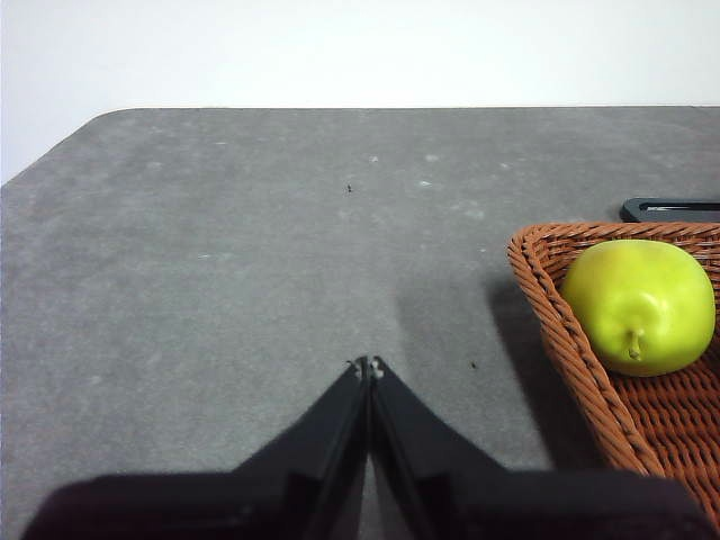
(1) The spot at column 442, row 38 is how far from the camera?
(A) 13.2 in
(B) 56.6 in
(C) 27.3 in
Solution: C
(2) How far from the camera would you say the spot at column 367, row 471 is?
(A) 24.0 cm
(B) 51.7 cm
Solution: A
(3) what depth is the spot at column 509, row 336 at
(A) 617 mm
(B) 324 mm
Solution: B
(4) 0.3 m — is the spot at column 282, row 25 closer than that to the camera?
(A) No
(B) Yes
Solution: A
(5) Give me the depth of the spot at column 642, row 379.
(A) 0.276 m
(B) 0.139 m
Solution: A
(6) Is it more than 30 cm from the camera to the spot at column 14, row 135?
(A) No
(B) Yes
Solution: B
